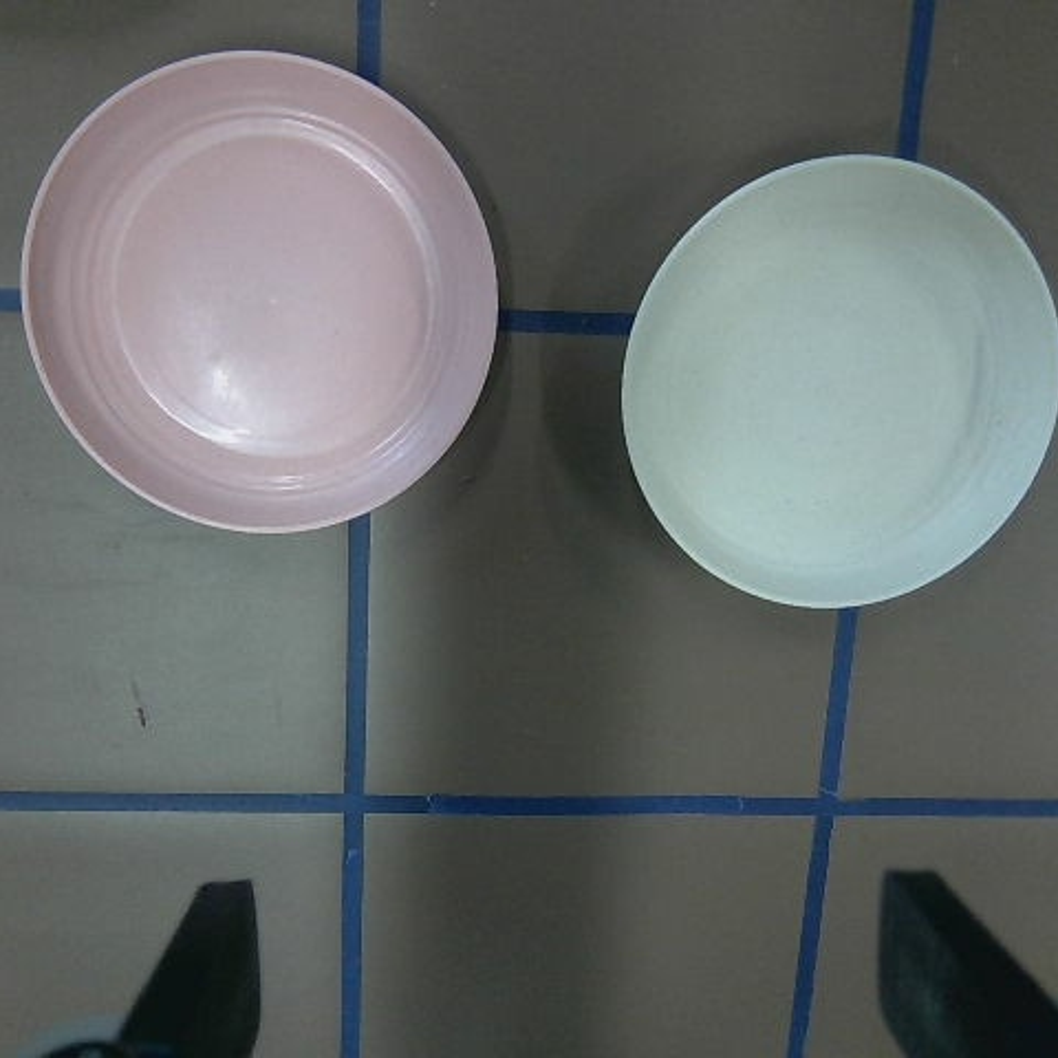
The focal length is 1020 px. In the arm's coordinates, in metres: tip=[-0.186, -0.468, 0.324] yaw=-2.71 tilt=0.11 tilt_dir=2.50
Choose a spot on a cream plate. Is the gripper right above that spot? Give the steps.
Cream plate: at (845, 380)
Where the gripper would land: (470, 511)
Error right in the picture ≈ 0.177 m
Error up in the picture ≈ 0.061 m
Picture right, in the arm's axes = (cos(yaw), sin(yaw)) = (cos(-2.71), sin(-2.71)) = (-0.908, -0.418)
Picture up, in the arm's axes = (-sin(yaw), cos(yaw)) = (0.418, -0.908)
Move = error right · picture right + error up · picture up = 0.177 · (-0.908, -0.418) + 0.061 · (0.418, -0.908) = (-0.135, -0.129) m
New position = tip + move = (-0.186, -0.468) + (-0.135, -0.129) = (-0.321, -0.597) m
Distance to move = √((-0.135)² + (-0.129)²) = 0.187 m
Lined up (within 0.02 m)? 0.187 ≥ 0.02, so no
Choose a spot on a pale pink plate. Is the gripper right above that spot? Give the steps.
Pale pink plate: at (261, 294)
Where the gripper would land: (470, 511)
Error right in the picture ≈ -0.094 m
Error up in the picture ≈ 0.103 m
Picture right, in the arm's axes = (cos(yaw), sin(yaw)) = (cos(-2.71), sin(-2.71)) = (-0.908, -0.418)
Picture up, in the arm's axes = (-sin(yaw), cos(yaw)) = (0.418, -0.908)
Move = error right · picture right + error up · picture up = -0.094 · (-0.908, -0.418) + 0.103 · (0.418, -0.908) = (0.128, -0.054) m
New position = tip + move = (-0.186, -0.468) + (0.128, -0.054) = (-0.058, -0.522) m
Distance to move = √(0.128² + (-0.054)²) = 0.139 m
Lined up (within 0.02 m)? 0.139 ≥ 0.02, so no
